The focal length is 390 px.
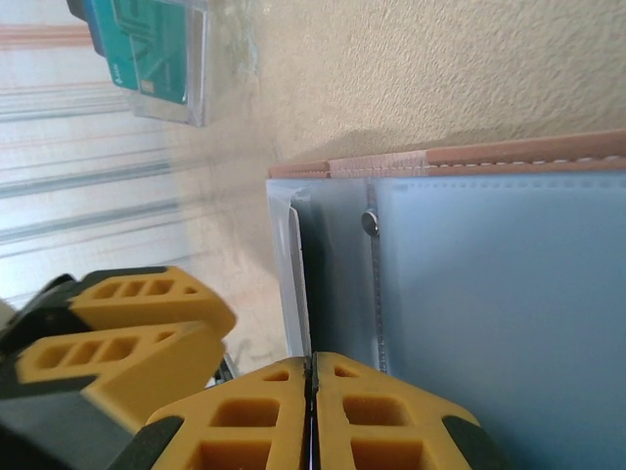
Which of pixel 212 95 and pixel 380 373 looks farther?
pixel 212 95

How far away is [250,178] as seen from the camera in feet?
0.67

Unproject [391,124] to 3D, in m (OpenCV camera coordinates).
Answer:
(0.018, -0.024, 0.087)

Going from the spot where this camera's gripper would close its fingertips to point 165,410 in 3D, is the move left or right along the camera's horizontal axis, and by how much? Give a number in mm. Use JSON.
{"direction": "left", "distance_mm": 25}

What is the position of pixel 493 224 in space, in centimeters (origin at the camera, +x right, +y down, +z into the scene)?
(3.1, -0.1, 6.4)

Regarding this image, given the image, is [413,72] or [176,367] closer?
[413,72]

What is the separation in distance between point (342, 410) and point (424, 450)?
0.01m

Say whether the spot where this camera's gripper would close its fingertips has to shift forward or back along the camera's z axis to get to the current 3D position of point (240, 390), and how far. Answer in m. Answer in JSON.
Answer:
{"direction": "back", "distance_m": 0.022}

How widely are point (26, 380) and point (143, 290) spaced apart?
0.05m

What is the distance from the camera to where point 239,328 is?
1.181 feet

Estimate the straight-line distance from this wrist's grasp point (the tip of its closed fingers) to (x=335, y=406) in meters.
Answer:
0.03

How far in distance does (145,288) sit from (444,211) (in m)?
0.13

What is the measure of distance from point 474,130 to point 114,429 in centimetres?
13.1

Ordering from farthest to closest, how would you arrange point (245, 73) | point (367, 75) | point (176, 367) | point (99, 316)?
point (245, 73)
point (99, 316)
point (176, 367)
point (367, 75)

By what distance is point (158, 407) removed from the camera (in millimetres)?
123

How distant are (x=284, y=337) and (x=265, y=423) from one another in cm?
14.5

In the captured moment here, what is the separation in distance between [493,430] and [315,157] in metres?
0.09

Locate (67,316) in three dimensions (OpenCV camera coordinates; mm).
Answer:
(-98, 34, 153)

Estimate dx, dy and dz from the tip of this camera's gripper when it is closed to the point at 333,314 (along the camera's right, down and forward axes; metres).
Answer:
(0.007, -0.007, 0.031)

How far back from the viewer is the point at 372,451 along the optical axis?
59 millimetres

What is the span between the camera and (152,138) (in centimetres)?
69.3

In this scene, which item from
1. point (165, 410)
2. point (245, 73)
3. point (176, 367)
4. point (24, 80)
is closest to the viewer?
point (165, 410)

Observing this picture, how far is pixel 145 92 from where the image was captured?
0.930ft

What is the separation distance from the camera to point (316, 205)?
0.12 meters

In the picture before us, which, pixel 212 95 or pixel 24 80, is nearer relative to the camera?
pixel 212 95

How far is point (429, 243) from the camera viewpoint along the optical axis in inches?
3.05

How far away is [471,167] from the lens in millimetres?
68
